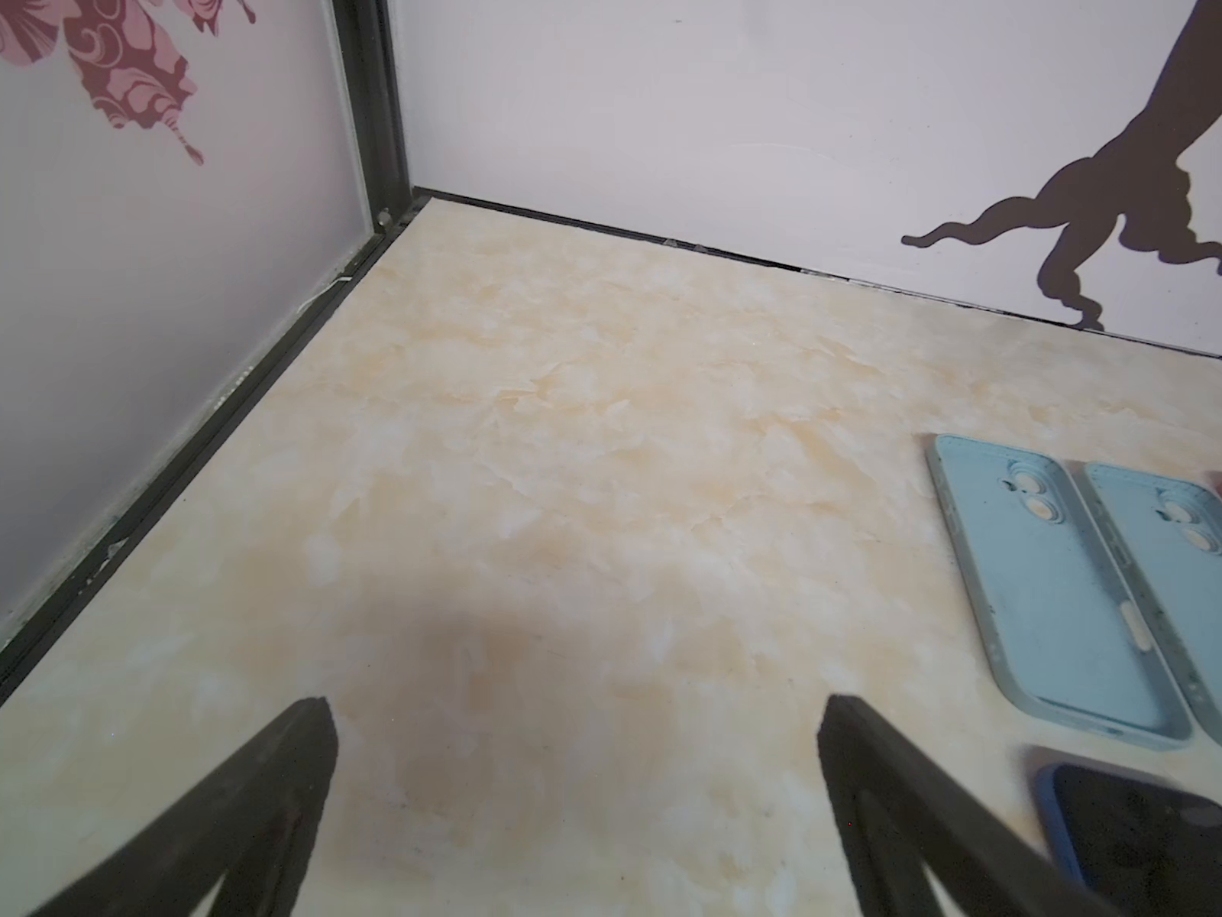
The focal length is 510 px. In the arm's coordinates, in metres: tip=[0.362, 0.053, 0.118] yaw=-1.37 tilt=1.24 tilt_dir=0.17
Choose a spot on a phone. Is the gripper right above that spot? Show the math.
Phone: at (1143, 842)
Where the gripper would land: (544, 840)
Error right in the image: about 0.211 m
Error up in the image: about -0.001 m
Image right, in the arm's axes = (cos(yaw), sin(yaw)) = (cos(-1.37), sin(-1.37)) = (0.199, -0.980)
Image up, in the arm's axes = (-sin(yaw), cos(yaw)) = (0.980, 0.199)
Move = error right * image right + error up * image up = 0.211 * (0.199, -0.980) + (-0.001) * (0.980, 0.199) = (0.041, -0.207) m
Goal = tip + move = (0.362, 0.053) + (0.041, -0.207) = (0.403, -0.154) m
Distance to move = sqrt(0.041^2 + (-0.207)^2) = 0.211 m
Lined up (within 0.02 m)? 0.211 >= 0.02, so no
